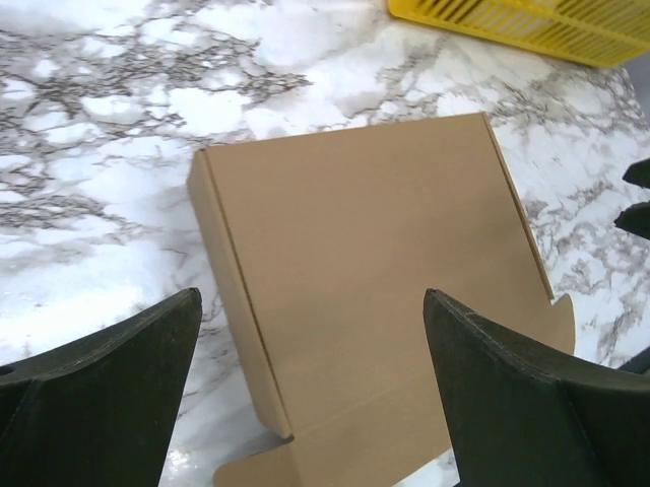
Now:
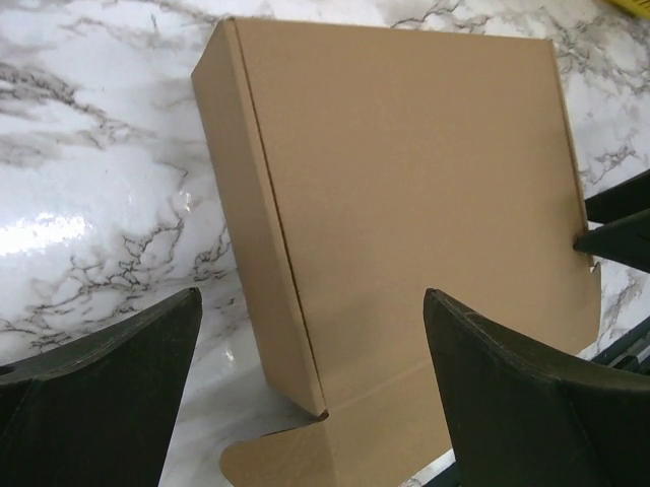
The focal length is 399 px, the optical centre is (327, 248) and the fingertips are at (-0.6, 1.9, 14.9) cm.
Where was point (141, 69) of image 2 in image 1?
[150, 184]
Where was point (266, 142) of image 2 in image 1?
[232, 231]
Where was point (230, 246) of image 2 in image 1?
[221, 308]
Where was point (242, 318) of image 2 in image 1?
[234, 365]
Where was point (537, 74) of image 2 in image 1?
[471, 142]
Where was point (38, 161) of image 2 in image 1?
[79, 259]
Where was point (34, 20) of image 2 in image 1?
[77, 163]
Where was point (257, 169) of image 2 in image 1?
[226, 252]
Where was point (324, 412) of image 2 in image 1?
[290, 435]
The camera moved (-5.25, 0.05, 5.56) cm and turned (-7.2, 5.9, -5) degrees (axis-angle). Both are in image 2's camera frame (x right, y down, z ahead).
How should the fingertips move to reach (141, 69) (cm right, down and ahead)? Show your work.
Match in image 1: (150, 184)
Lens distortion: small
With the camera's turn undone = (150, 184) rotated by (7.2, -5.9, 5) degrees = (101, 108)
Shift in x = 101 - 141 = -40 px
Pixels from centre = 101 - 327 = -226 px
Depth = (focal length × move right - pixels from centre × move ahead) / shift = (399 × (-5.25) - (-226) × 5.56) / (-40) = (-2094.75 - (-1256.56)) / (-40) = -838.19 / (-40) = 21.0 cm
Right of the camera ≈ -9.9 cm
Down from the camera ≈ -9.6 cm
Offset = (right, down, depth) - fingertips = (-9.9, -9.6, 21.0) - (-0.6, 1.9, 14.9) = (-9.3, -11.5, 6.1) cm
Between the fingers? no
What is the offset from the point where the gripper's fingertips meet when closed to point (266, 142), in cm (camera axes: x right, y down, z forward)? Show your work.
Match in image 1: (232, 231)
Lens distortion: small
With the camera's turn undone = (232, 231) rotated by (7.2, -5.9, 5) degrees = (190, 168)
Shift in x = 190 - 266 = -76 px
Pixels from centre = 190 - 327 = -137 px
Depth = (focal length × move right - pixels from centre × move ahead) / shift = (399 × (-5.25) - (-137) × 5.56) / (-76) = (-2094.75 - (-761.72)) / (-76) = -1333.03 / (-76) = 17.5 cm
Right of the camera = (x - centre x) × depth / focal length = (266 - 327) × 17.5 / 399 = -2.7 cm
Down from the camera = (y - centre y) × depth / focal length = (142 - 248) × 17.5 / 399 = -4.6 cm
Offset = (right, down, depth) - fingertips = (-2.7, -4.6, 17.5) - (-0.6, 1.9, 14.9) = (-2.1, -6.5, 2.6) cm
Between the fingers? no
